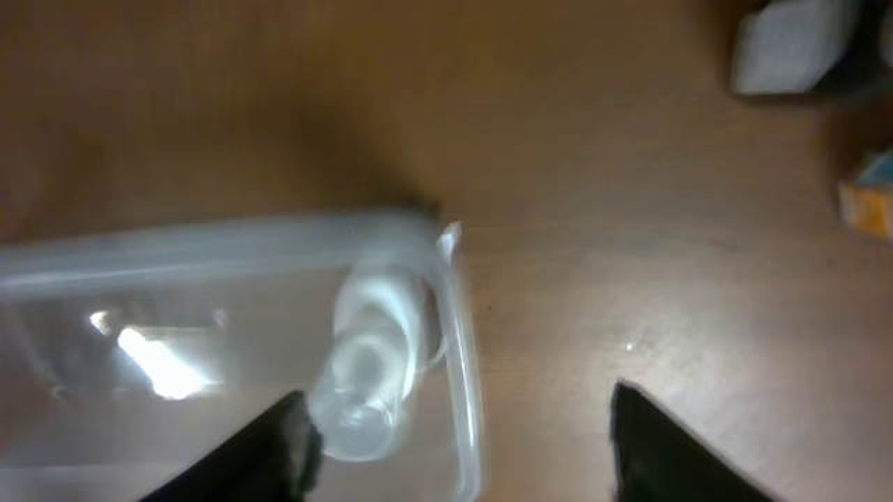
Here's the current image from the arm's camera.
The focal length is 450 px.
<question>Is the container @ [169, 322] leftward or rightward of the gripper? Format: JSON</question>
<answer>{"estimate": "left"}</answer>
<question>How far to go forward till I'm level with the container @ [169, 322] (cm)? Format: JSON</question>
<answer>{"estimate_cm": 18}</answer>
